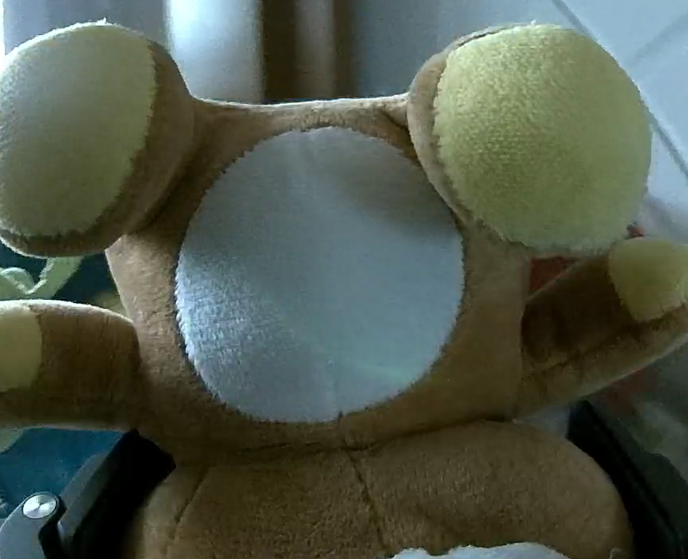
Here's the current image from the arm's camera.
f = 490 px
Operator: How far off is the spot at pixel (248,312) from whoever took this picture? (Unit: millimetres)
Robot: Around 73 millimetres
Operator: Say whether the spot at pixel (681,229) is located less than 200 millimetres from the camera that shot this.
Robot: No
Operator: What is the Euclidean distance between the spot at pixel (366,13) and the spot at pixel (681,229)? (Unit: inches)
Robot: Around 23.3 inches
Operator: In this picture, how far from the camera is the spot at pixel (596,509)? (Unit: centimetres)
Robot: Around 6.6 centimetres
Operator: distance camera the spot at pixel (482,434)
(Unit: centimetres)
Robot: Around 7.5 centimetres
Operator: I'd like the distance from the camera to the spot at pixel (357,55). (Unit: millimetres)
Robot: Around 754 millimetres
